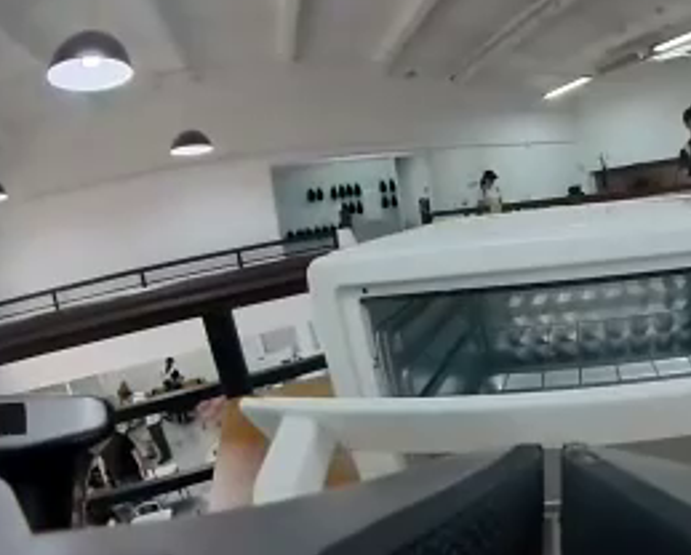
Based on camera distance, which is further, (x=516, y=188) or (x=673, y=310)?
(x=516, y=188)

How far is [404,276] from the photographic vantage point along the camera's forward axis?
0.229m

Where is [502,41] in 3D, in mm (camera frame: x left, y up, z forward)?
(-1778, 3115, 4514)

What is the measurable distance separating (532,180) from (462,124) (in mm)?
1430

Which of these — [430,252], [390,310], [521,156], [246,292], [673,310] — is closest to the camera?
[430,252]

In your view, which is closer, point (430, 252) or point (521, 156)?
point (430, 252)

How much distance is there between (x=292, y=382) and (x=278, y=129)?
18.196ft

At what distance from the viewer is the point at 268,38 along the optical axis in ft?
17.048

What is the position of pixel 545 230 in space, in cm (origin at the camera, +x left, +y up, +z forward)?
(-10.8, 2.6, 20.4)

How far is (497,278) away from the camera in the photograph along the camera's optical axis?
0.681ft

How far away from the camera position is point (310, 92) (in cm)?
578.2

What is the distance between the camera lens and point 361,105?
230.94 inches

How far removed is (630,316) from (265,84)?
618.7 centimetres

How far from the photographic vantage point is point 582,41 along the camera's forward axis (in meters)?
4.261

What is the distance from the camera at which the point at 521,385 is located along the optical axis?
417mm

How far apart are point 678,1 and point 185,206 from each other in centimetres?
697.6

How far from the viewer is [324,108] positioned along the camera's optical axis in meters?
5.837

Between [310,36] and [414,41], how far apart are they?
134.7 cm

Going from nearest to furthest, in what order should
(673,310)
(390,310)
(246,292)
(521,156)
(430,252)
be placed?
(430,252) → (390,310) → (673,310) → (246,292) → (521,156)

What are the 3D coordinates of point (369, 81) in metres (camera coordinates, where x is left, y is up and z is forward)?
(-0.181, 2.852, 5.804)

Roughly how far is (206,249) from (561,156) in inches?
210.27

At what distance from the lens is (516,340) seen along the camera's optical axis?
1.477 feet
